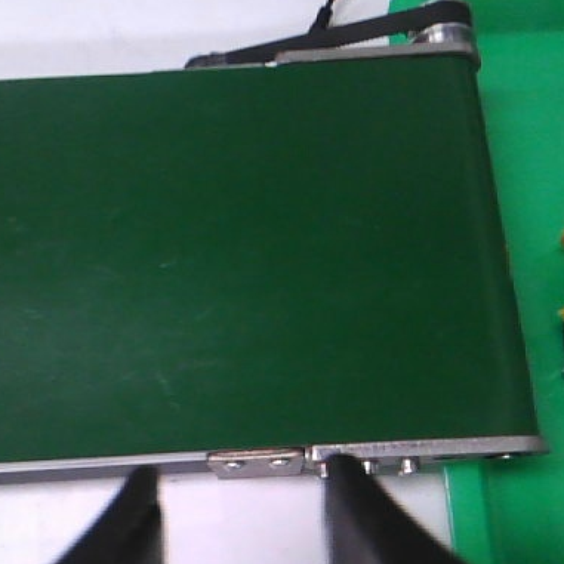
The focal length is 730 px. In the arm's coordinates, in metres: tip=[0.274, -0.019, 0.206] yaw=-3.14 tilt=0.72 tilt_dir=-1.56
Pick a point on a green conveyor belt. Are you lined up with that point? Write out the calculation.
Green conveyor belt: at (123, 259)
Going straight down, the gripper lands at: (259, 563)
Gap right in the image ≈ -0.046 m
Gap up in the image ≈ 0.101 m
Image right, in the arm's axes = (cos(yaw), sin(yaw)) = (cos(-3.14), sin(-3.14)) = (-1.000, -0.002)
Image up, in the arm's axes = (-sin(yaw), cos(yaw)) = (0.002, -1.000)
Move = gap right · image right + gap up · image up = -0.046 · (-1.000, -0.002) + 0.101 · (0.002, -1.000) = (0.046, -0.101) m
Goal = tip + move = (0.274, -0.019) + (0.046, -0.101) = (0.320, -0.120) m
Length of the move = √(0.046² + (-0.101)²) = 0.111 m
Lined up (within 0.02 m)? 0.111 ≥ 0.02, so no
